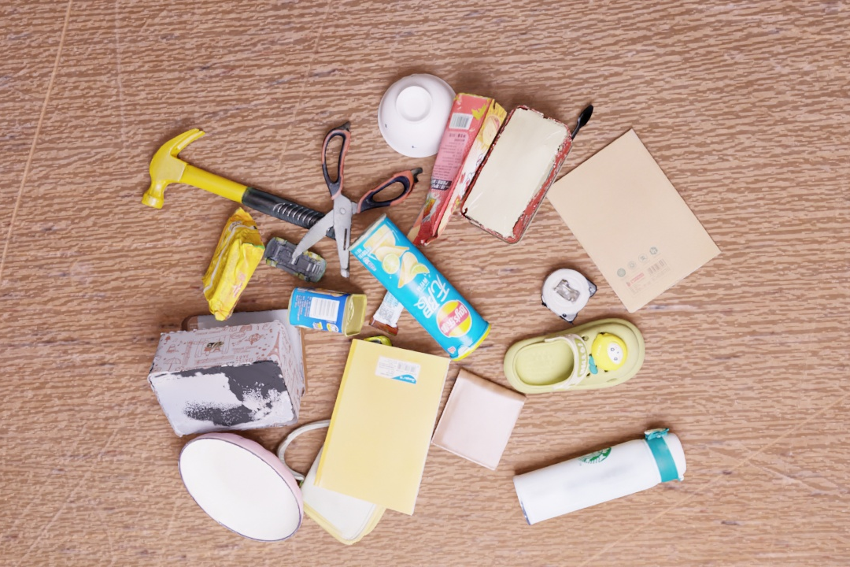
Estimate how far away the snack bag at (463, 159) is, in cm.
95.9
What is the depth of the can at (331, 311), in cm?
98.5
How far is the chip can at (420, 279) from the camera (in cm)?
96.3
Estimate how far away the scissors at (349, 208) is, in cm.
100.2
